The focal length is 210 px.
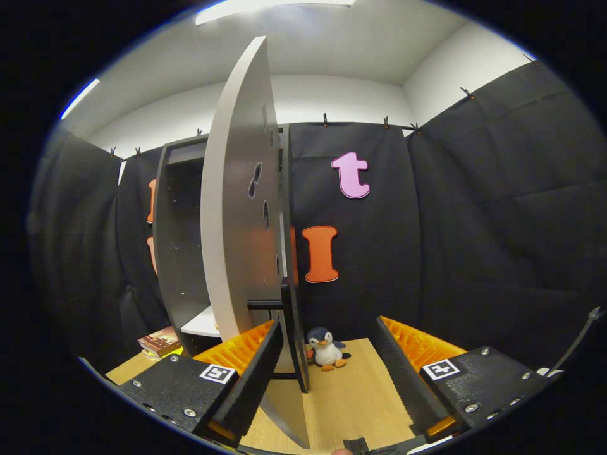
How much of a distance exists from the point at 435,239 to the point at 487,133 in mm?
664

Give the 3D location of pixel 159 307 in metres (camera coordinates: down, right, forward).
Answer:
(0.527, -0.896, 0.933)

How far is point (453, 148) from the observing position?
2.424 ft

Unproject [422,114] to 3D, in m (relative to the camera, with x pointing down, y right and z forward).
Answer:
(-1.168, 0.998, 1.339)

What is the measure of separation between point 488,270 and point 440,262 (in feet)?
0.920

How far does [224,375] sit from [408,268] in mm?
1075

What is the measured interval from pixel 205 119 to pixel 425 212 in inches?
73.46

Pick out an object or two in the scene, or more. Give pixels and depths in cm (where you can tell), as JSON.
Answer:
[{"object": "white shelf", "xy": [202, 325], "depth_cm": 51.1}, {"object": "short black handle", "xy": [265, 303]}, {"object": "small penguin plush", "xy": [327, 349], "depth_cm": 66.6}, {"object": "dark grey shoe cabinet", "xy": [177, 240], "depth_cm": 56.2}, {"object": "table", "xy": [355, 392]}, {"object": "brown box", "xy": [159, 342]}]

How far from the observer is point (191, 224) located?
659 mm

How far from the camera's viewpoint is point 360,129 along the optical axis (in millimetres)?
1050

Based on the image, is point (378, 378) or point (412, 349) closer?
point (412, 349)

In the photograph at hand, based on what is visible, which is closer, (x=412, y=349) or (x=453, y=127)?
(x=412, y=349)

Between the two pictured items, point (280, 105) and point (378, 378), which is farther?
point (280, 105)

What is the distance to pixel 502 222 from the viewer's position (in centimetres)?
52.2

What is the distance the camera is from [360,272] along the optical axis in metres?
0.986

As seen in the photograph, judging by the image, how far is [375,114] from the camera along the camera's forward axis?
4.886 feet

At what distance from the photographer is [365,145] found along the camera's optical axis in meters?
1.038

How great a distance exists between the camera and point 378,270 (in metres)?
0.974
